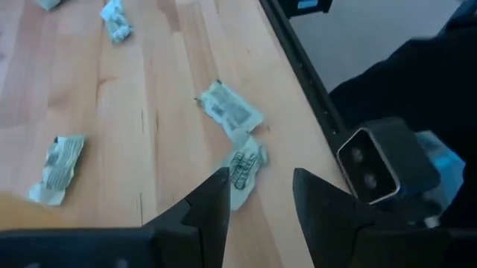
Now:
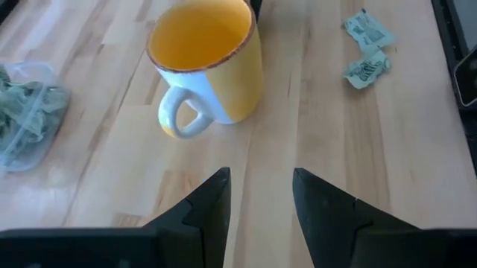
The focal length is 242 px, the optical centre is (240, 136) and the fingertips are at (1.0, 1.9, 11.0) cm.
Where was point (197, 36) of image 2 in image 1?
out of view
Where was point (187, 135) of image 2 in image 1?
out of view
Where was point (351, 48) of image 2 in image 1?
[215, 135]
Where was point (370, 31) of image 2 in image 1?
[232, 109]
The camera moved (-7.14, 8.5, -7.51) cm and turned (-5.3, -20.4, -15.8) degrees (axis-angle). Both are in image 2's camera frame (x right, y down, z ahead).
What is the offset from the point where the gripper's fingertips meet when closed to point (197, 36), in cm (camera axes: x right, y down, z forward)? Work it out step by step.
Match in image 1: out of view, so can't triangulate
Estimated depth ≈ 21.9 cm
Right of the camera = (x - centre x) · depth / focal length = (197 - 240) · 21.9 / 242 = -3.9 cm
Down from the camera = (y - centre y) · depth / focal length = (36 - 136) · 21.9 / 242 = -9.0 cm
From the fingertips = (right, down, depth) - fingertips = (-3.9, -9.0, 21.9) - (1.0, 1.9, 11.0) = (-4.9, -10.9, 10.9) cm
Between the fingers? no
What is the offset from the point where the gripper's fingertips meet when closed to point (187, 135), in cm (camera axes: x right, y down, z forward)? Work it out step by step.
Match in image 1: out of view, so can't triangulate
Estimated depth ≈ 21.1 cm
Right of the camera = (x - centre x) · depth / focal length = (187 - 240) · 21.1 / 242 = -4.6 cm
Down from the camera = (y - centre y) · depth / focal length = (135 - 136) · 21.1 / 242 = -0.1 cm
From the fingertips = (right, down, depth) - fingertips = (-4.6, -0.1, 21.1) - (1.0, 1.9, 11.0) = (-5.6, -2.0, 10.1) cm
Between the fingers? no
